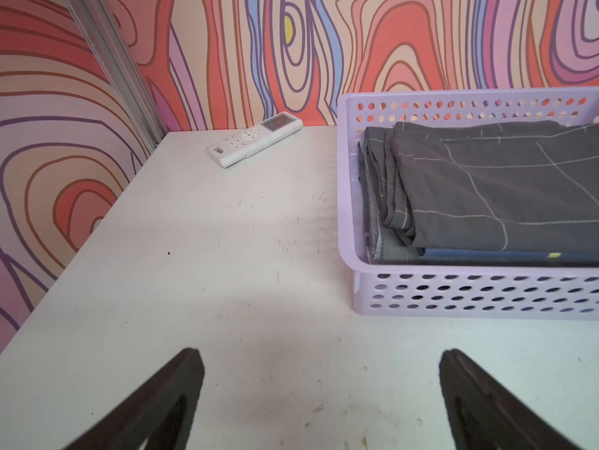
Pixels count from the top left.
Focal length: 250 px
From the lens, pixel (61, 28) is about 34.0 cm away.
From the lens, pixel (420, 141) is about 28.7 cm away.
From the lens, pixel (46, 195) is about 32.5 cm away.
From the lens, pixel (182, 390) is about 9.1 cm away.
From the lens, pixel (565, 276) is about 13.6 cm away.
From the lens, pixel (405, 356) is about 19.5 cm away.
